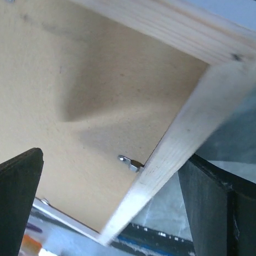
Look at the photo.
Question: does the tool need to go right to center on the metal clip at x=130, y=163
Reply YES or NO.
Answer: YES

